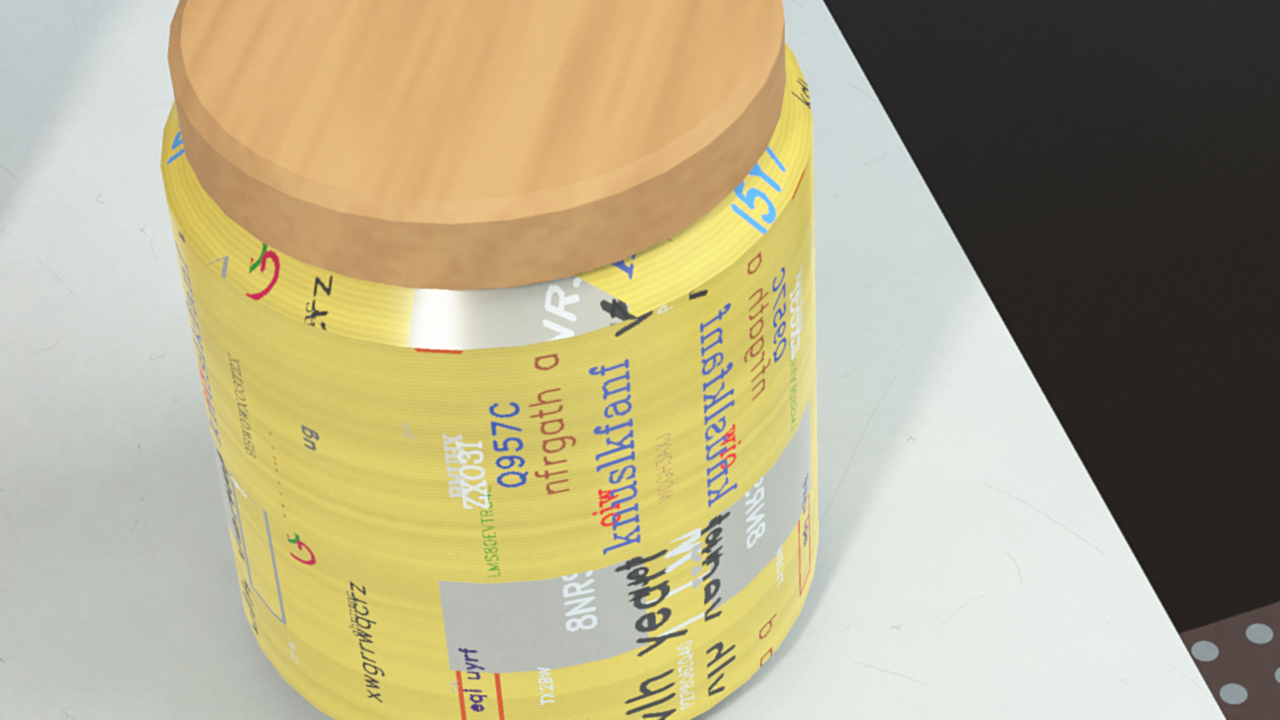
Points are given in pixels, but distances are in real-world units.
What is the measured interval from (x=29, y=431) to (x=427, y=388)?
13.5 centimetres

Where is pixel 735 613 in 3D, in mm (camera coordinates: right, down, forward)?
(14, 36, 472)

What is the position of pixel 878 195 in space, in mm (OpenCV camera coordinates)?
(41, -28, 571)

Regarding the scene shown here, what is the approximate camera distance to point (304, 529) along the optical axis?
0.455m

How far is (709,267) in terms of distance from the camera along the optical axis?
0.426 meters

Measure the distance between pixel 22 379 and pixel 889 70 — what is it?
684 mm

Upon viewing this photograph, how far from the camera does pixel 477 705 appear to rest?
18.36 inches

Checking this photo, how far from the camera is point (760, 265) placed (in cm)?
43.5

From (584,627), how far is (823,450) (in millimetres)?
82

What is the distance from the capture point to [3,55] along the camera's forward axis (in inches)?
24.06

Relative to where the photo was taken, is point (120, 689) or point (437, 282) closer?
point (437, 282)

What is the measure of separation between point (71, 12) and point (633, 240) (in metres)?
0.233

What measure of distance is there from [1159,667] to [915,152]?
746 mm

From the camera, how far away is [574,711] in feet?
1.535

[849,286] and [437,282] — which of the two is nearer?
[437,282]

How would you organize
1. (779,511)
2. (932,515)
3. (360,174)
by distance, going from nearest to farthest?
(360,174) < (779,511) < (932,515)

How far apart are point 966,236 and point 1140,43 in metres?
0.099

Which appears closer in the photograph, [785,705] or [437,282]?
[437,282]

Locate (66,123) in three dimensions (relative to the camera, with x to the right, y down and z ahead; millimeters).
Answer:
(-103, -43, 596)

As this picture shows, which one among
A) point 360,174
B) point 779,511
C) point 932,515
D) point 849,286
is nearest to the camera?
point 360,174

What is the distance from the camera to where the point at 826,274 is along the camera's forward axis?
0.557m

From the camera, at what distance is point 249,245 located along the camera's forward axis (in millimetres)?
429

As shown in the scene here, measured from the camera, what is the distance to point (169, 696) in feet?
1.624
